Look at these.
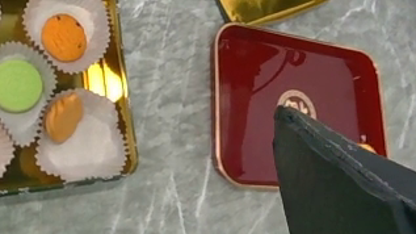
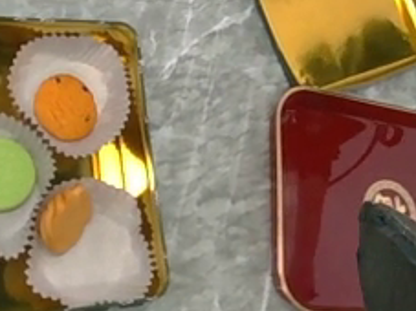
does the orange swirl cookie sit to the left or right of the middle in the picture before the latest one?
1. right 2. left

2. left

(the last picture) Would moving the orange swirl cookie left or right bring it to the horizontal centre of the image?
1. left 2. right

2. right

